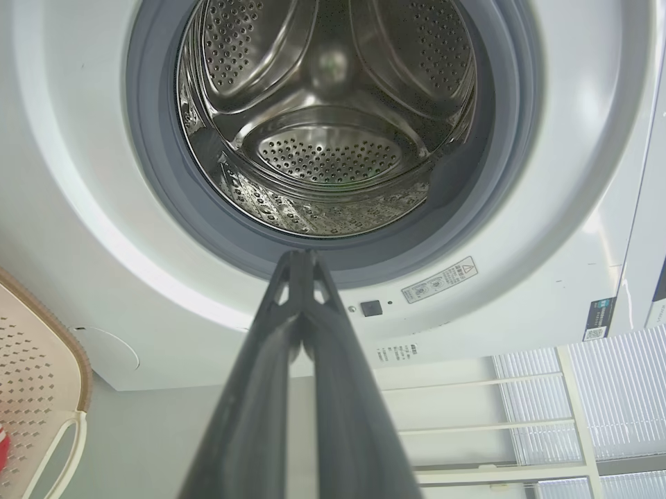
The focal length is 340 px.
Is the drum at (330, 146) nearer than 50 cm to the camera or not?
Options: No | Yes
No
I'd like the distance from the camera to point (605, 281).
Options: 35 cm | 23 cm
35 cm
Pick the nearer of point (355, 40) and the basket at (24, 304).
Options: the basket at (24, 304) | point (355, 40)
the basket at (24, 304)
